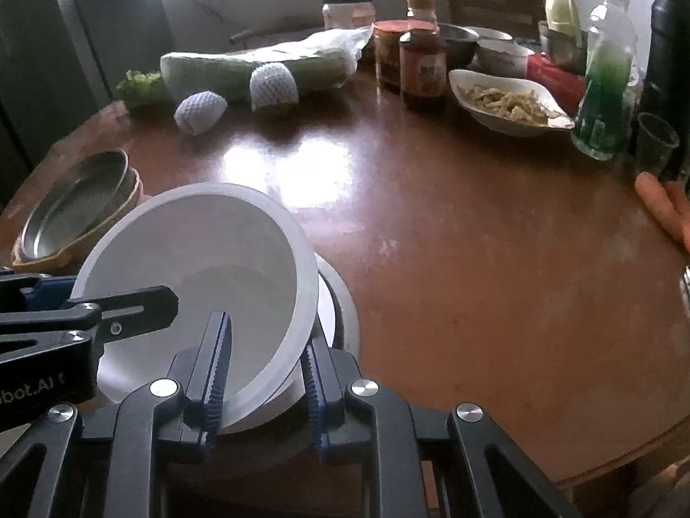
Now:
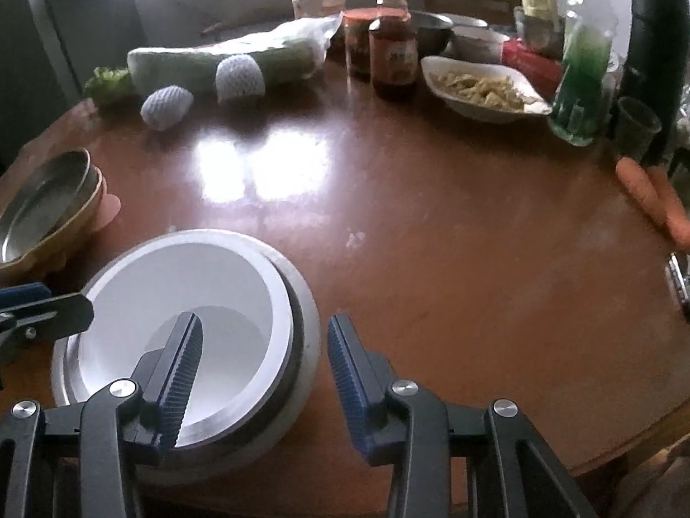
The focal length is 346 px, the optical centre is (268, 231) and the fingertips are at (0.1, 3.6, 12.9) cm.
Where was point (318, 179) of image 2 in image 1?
[351, 188]
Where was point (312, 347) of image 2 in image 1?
[351, 346]
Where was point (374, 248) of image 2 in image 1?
[407, 256]
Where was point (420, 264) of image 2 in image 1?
[451, 272]
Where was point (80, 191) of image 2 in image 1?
[117, 191]
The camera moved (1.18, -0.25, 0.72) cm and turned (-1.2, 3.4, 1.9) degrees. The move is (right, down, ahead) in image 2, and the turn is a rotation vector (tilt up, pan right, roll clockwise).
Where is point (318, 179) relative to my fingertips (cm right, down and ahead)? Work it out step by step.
In image 1: (351, 188)
Lens distortion: too large to triangulate
Depth ≈ 29.8 cm
Right of the camera ≈ 4.4 cm
Down from the camera ≈ -4.6 cm
From the fingertips = (right, down, depth) − fingertips = (4.4, -4.6, 29.8) − (0.1, 3.6, 12.9) = (4.3, -8.2, 16.9) cm
Between the fingers? no
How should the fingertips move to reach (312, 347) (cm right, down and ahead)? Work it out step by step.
In image 1: (351, 346)
Lens distortion: too large to triangulate
Depth ≈ 13.7 cm
Right of the camera ≈ 1.8 cm
Down from the camera ≈ 4.8 cm
From the fingertips = (right, down, depth) − fingertips = (1.8, 4.8, 13.7) − (0.1, 3.6, 12.9) = (1.7, 1.2, 0.8) cm
Between the fingers? maybe
